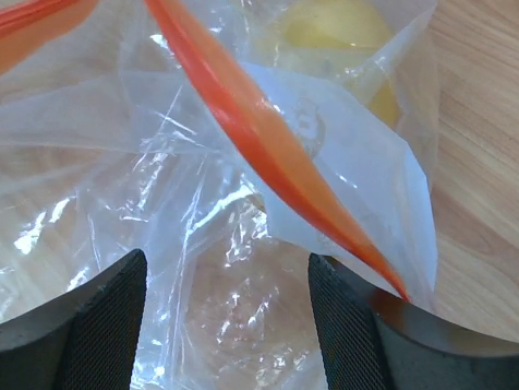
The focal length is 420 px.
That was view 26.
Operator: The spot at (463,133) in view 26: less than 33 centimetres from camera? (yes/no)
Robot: Yes
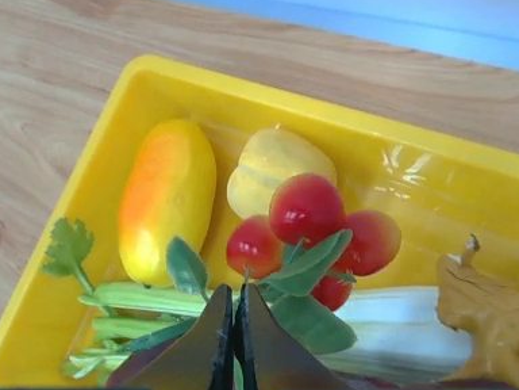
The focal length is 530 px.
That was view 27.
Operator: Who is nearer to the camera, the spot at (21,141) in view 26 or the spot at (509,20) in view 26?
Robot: The spot at (509,20) in view 26
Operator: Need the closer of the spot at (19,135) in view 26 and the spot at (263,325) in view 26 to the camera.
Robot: The spot at (263,325) in view 26
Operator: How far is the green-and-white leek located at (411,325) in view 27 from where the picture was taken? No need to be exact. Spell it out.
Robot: Twenty-six centimetres
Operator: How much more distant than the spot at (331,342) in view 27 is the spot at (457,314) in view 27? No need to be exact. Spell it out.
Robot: Five centimetres
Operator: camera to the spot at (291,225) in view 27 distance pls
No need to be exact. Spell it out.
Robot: Seventeen centimetres
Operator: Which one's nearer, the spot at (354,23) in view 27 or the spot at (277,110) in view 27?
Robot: The spot at (277,110) in view 27
